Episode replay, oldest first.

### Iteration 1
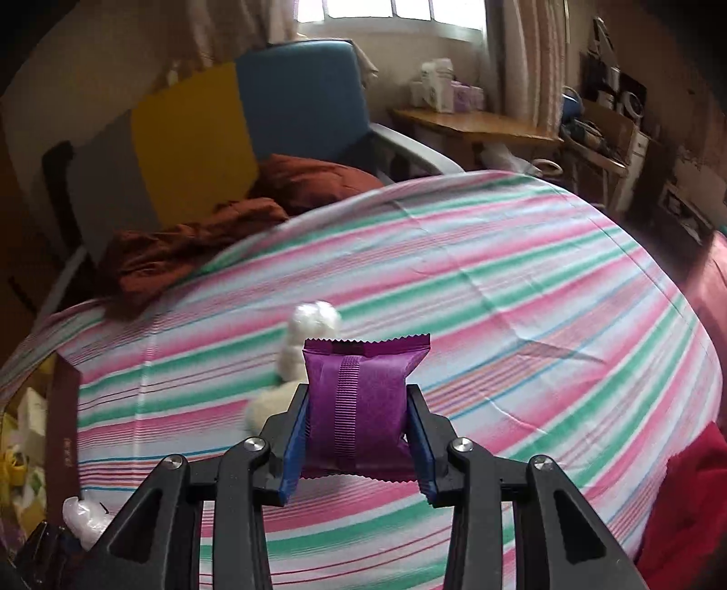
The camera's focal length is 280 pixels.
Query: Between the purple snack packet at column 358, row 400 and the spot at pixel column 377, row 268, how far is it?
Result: Roughly 0.216 m in a straight line.
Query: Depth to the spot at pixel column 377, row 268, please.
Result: Maybe 0.301 m.
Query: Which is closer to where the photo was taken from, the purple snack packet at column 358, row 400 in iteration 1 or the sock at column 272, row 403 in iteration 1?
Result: Should be the purple snack packet.

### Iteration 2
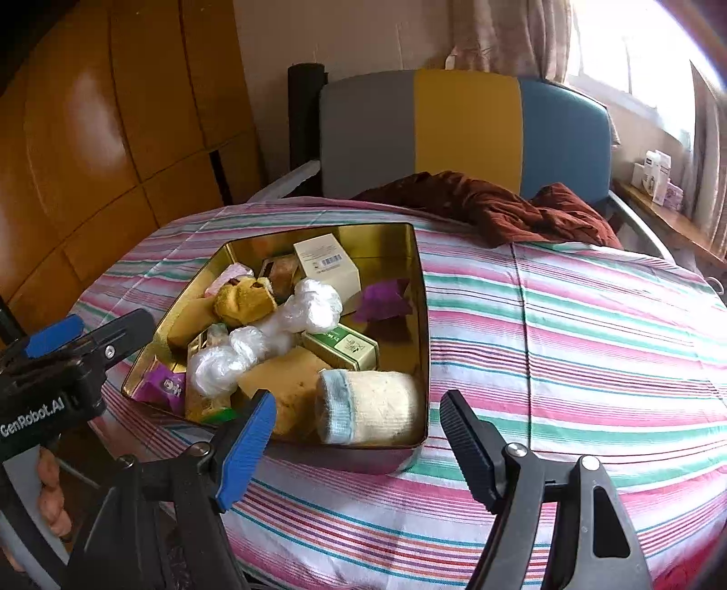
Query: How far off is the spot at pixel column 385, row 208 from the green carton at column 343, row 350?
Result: About 0.357 m.
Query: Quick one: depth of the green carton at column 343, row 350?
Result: About 0.223 m from the camera.
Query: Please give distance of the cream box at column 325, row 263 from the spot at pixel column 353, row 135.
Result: Around 0.858 m, point to point.
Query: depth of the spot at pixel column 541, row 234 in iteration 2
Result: Estimated at 0.368 m.
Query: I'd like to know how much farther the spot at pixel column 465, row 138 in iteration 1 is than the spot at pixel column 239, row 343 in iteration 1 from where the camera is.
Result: My estimate is 0.384 m.
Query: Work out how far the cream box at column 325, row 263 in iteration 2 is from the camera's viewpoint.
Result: 0.290 m from the camera.
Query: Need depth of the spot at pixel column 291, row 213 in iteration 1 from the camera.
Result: The spot at pixel column 291, row 213 in iteration 1 sits about 0.499 m away.
